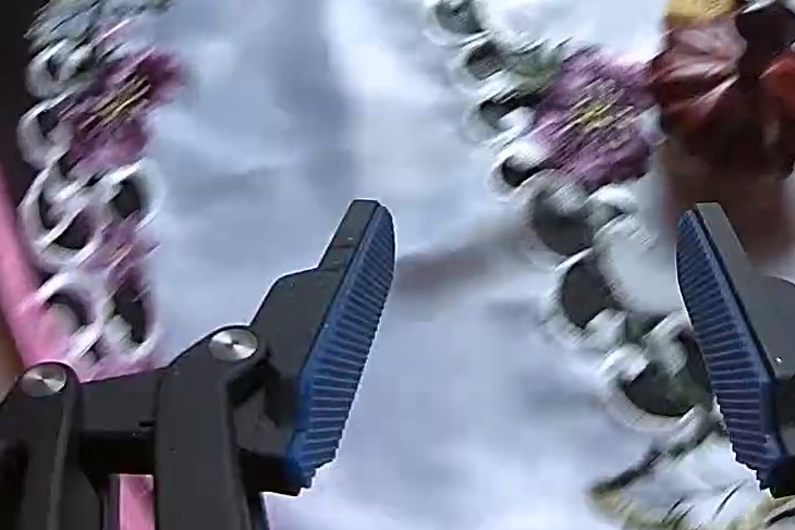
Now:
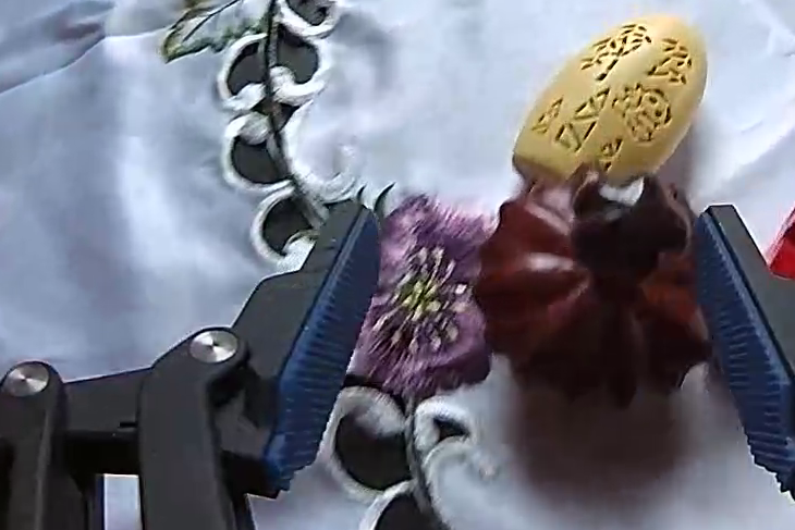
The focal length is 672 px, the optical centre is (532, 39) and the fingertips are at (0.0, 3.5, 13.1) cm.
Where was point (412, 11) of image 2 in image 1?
out of view
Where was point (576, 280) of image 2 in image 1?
[723, 78]
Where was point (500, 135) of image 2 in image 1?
[647, 12]
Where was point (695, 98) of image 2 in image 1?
out of view
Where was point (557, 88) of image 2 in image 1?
out of view
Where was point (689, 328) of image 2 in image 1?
out of view
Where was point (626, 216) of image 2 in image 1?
[766, 7]
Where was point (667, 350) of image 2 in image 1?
[786, 135]
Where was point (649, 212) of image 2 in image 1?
[782, 7]
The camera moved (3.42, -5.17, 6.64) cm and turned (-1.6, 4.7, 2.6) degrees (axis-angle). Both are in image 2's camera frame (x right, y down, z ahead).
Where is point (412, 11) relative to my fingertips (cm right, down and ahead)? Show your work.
Match in image 1: out of view, so can't triangulate
Depth by eye: about 23.9 cm
Right of the camera = (x - centre x) * depth / focal length = (412 - 532) * 23.9 / 672 = -4.3 cm
Down from the camera = (y - centre y) * depth / focal length = (11 - 39) * 23.9 / 672 = -1.0 cm
Offset = (right, down, depth) - fingertips = (-4.3, -1.0, 23.9) - (0.0, 3.5, 13.1) = (-4.3, -4.5, 10.8) cm
Between the fingers? no
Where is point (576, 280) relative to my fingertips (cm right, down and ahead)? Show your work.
Match in image 1: (723, 78)
Lens distortion: small
Corrected for the turn = (723, 78) rotated by (1.6, -4.7, -2.6) degrees = (666, 51)
Shift in y = 51 - 280 = -229 px
Pixels from centre = 51 - 39 = 12 px
Depth = (focal length * move down - pixels from centre * move ahead) / shift = (672 * (-5.17) - 12 * 6.64) / (-229) = (-3474.24 - 79.68) / (-229) = -3553.92 / (-229) = 15.5 cm
Right of the camera: about 1.1 cm
Down from the camera: about 5.8 cm
Offset = (right, down, depth) - fingertips = (1.1, 5.8, 15.5) - (0.0, 3.5, 13.1) = (1.1, 2.3, 2.4) cm
Between the fingers? no
